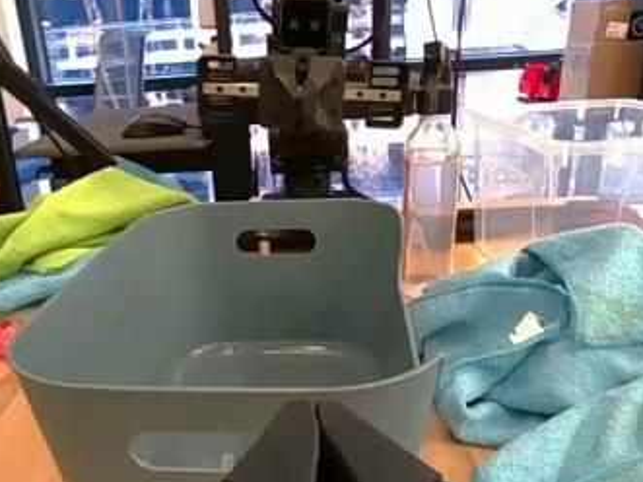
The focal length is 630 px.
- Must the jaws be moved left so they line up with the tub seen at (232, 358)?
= yes
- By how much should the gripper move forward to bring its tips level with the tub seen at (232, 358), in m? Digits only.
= 0.357
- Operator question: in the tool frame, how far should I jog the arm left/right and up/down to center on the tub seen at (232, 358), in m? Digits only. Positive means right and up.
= (-0.034, -0.148)
